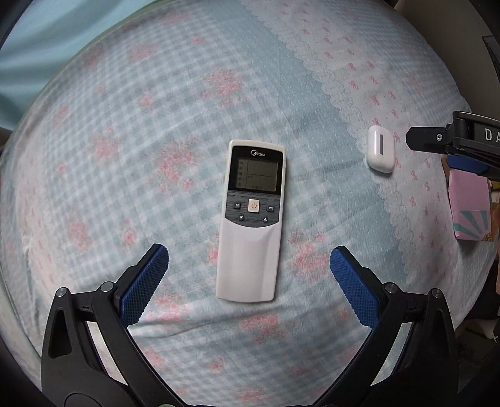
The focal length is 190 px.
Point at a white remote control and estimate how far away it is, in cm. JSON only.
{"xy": [254, 182], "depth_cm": 17.8}
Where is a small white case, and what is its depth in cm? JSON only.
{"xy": [381, 146], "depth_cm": 18.9}
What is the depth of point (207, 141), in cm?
19.2
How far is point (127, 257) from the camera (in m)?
0.17
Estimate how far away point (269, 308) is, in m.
0.18
